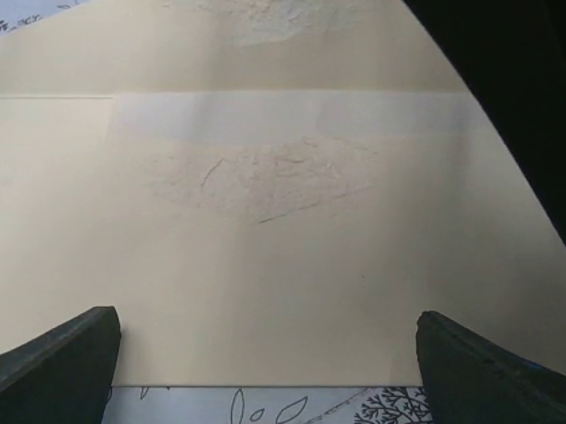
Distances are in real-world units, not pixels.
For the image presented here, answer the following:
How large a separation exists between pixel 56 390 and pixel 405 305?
9.8 cm

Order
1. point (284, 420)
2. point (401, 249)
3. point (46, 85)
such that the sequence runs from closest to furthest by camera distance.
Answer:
point (284, 420) < point (401, 249) < point (46, 85)

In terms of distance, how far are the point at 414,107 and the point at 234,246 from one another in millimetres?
87

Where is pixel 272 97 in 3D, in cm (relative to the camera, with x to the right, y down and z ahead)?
(-0.4, -4.1, 19.9)

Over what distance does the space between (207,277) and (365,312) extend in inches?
1.91

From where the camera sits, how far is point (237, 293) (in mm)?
157

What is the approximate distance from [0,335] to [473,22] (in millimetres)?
144

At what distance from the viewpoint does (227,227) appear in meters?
0.17

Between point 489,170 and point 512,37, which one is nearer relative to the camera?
point 512,37

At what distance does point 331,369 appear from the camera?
0.14m

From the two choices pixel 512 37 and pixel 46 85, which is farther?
pixel 46 85

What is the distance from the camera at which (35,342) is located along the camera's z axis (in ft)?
0.36

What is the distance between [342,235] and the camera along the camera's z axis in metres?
0.17

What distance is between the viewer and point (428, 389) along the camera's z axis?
0.13m

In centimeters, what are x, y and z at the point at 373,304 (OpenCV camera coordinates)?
(2.7, 2.8, 15.6)

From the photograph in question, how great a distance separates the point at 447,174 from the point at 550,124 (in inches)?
3.96

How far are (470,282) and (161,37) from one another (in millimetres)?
149

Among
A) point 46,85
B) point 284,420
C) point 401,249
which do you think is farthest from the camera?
point 46,85

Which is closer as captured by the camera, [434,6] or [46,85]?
[434,6]

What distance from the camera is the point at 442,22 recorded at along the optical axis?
3.22 inches

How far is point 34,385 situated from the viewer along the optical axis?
0.307ft

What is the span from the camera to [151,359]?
14.6 cm

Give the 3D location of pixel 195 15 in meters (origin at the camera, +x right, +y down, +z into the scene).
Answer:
(-0.035, -0.077, 0.214)
